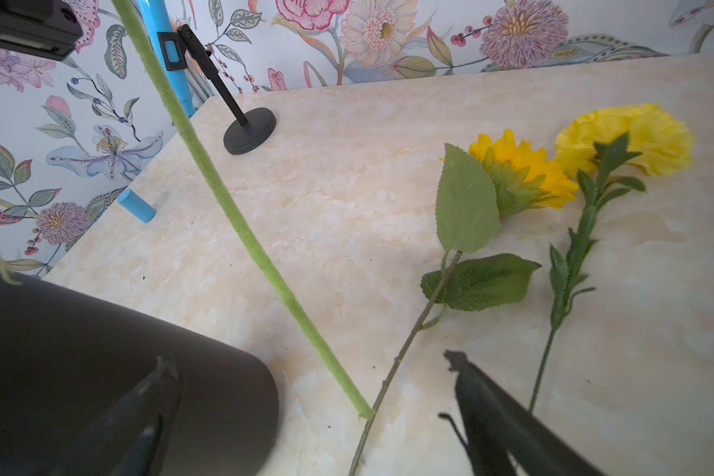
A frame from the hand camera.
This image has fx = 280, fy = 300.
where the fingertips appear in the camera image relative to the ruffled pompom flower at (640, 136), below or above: below
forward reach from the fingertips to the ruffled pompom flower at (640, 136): 16 centimeters
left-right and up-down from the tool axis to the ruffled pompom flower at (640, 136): 25 centimeters to the right, 5 centimeters up
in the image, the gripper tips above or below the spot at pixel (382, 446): above
